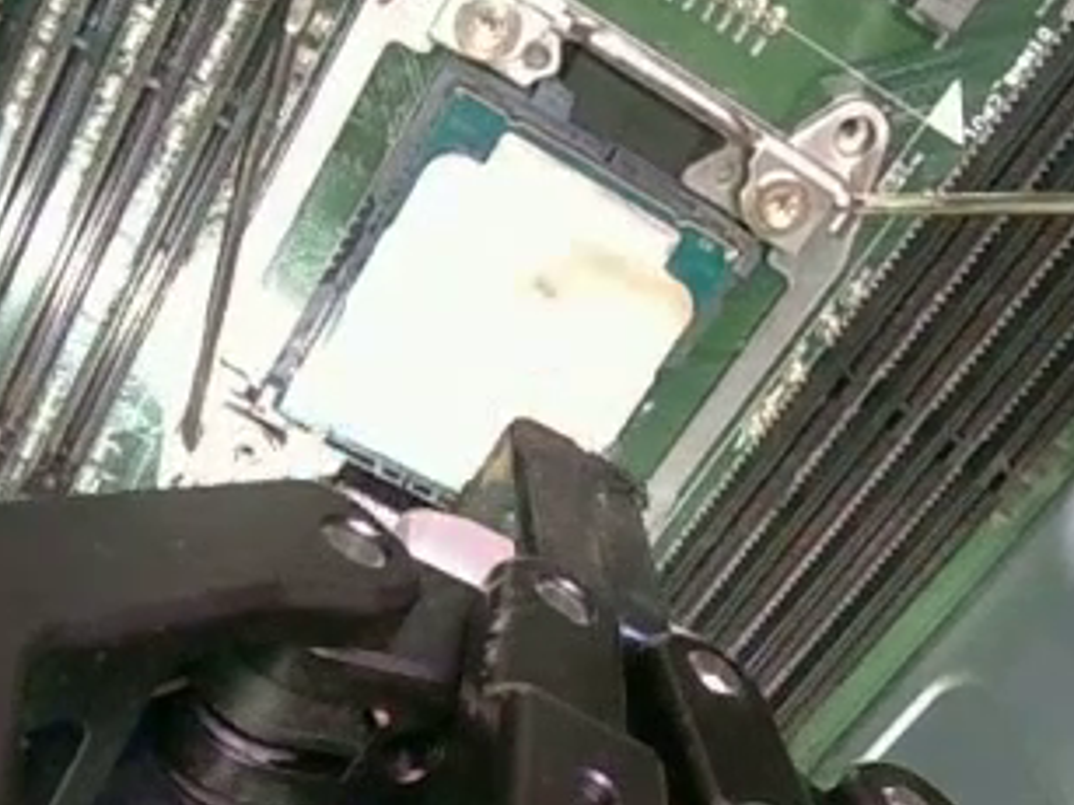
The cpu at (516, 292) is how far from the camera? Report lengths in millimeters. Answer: 194 mm or so.
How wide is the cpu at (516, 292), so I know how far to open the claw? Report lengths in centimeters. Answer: The cpu at (516, 292): about 4.4 cm.
